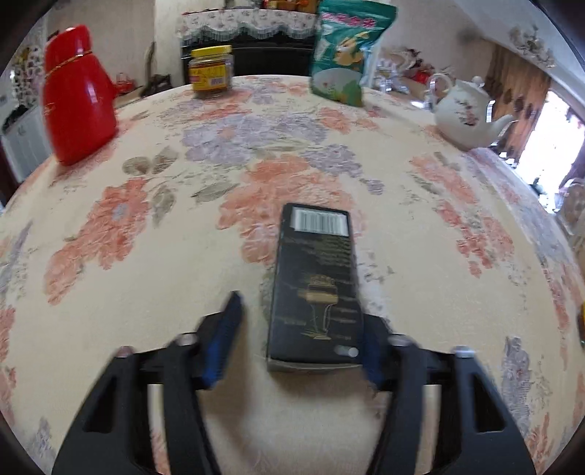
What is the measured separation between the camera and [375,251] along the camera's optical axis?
15.8 centimetres

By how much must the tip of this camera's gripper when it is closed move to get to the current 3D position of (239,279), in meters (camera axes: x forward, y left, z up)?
(0.005, 0.035, 0.013)

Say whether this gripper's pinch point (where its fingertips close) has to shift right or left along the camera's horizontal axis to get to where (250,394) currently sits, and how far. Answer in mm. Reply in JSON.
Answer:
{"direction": "left", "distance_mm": 23}

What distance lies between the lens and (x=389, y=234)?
0.558 ft

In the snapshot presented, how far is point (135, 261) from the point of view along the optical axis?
0.132 m

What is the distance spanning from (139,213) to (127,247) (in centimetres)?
3.7

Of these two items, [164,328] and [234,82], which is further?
[234,82]

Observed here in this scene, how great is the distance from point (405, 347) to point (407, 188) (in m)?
0.192

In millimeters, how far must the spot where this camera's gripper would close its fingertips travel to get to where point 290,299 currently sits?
42

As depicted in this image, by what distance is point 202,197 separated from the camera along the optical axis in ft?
0.579

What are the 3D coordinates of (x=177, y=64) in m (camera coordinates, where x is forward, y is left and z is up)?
(1.368, 1.067, 1.621)

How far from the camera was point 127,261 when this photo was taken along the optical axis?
0.131m

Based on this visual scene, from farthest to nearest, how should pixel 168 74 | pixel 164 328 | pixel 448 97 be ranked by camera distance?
1. pixel 168 74
2. pixel 448 97
3. pixel 164 328

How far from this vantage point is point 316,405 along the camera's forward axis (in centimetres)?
9.2

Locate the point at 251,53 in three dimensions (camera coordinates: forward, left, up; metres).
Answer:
(1.375, 0.366, 1.581)

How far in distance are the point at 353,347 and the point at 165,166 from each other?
234 millimetres

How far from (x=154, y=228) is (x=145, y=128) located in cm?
23.9

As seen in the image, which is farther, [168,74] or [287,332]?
[168,74]

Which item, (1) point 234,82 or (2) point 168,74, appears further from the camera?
(2) point 168,74

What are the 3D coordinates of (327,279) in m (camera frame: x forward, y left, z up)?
(0.096, -0.014, -0.016)

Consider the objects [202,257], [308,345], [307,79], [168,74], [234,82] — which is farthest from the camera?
[168,74]

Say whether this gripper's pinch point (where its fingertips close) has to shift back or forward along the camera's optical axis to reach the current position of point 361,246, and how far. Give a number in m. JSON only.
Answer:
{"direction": "forward", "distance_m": 0.030}

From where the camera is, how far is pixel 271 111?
30.6 centimetres

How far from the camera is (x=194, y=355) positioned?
69 millimetres

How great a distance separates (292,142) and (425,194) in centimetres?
16.1

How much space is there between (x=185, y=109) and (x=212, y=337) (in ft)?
1.277

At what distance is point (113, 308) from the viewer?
0.354ft
